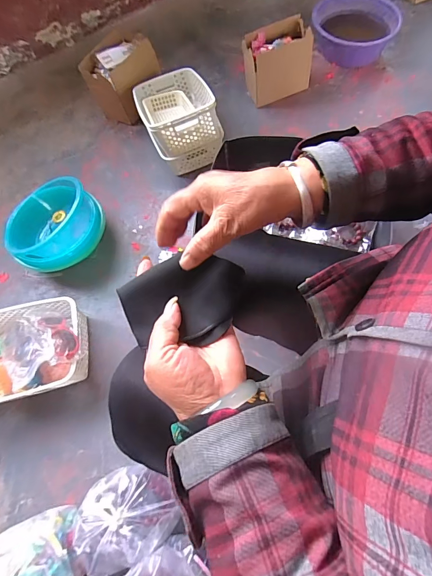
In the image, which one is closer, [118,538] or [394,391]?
[394,391]

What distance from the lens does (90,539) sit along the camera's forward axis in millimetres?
674

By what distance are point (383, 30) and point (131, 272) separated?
126.4 cm

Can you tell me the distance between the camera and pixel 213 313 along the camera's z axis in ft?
1.058

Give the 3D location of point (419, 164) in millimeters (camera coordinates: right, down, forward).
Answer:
(180, -111, 270)

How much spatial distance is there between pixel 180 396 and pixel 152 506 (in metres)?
0.517

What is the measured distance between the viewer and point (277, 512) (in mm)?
244

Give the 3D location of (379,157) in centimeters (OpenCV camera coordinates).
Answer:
(14.2, -11.4, 26.7)

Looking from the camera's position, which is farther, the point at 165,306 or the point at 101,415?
the point at 101,415

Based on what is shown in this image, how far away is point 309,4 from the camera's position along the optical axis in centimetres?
130.8

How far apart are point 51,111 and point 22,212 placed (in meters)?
0.537

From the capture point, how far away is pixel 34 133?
1194 millimetres

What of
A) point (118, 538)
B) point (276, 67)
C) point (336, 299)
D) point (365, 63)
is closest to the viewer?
point (336, 299)

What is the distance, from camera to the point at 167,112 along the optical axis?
1092 mm

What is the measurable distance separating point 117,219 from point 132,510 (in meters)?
0.710

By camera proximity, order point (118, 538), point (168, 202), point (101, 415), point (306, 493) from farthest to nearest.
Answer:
point (101, 415) → point (118, 538) → point (168, 202) → point (306, 493)

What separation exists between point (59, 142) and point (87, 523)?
1.065 meters

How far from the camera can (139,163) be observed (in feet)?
3.574

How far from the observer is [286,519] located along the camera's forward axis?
24.2cm

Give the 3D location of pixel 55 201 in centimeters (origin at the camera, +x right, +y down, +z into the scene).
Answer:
(-41.1, -24.2, 94.1)

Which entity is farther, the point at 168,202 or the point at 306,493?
the point at 168,202

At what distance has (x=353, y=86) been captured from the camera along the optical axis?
1.035m

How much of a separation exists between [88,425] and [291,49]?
1.130m
